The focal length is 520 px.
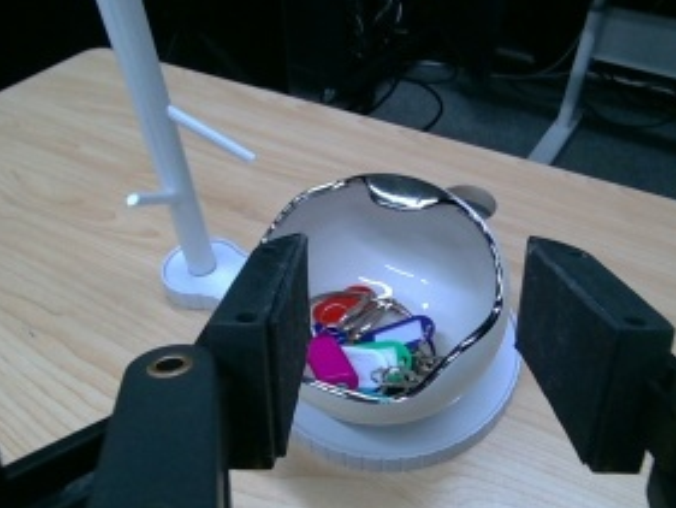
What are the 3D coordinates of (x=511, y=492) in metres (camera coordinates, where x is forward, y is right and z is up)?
(0.266, 0.091, -0.125)

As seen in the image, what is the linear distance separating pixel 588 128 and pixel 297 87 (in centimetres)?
94.5

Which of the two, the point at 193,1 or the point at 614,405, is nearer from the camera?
the point at 614,405

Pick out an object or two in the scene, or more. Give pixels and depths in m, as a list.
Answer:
- bowl (427,244): 0.301 m
- post (150,104): 0.289 m

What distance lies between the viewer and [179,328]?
0.36 m

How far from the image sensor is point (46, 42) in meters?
1.24

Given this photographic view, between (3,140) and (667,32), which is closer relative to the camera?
(3,140)

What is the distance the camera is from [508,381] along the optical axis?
0.30 meters

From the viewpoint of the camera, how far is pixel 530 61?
1.89 metres

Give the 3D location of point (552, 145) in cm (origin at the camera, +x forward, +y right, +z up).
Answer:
(149.9, 63.0, 31.8)

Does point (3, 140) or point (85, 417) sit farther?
point (3, 140)

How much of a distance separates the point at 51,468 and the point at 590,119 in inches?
72.38

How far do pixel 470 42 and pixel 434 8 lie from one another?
0.29 meters

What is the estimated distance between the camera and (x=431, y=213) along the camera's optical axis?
0.27 m

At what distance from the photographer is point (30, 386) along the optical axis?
337 mm

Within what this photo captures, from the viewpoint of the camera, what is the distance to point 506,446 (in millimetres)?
283

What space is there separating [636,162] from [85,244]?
59.71 inches

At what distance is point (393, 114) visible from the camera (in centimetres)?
172.9
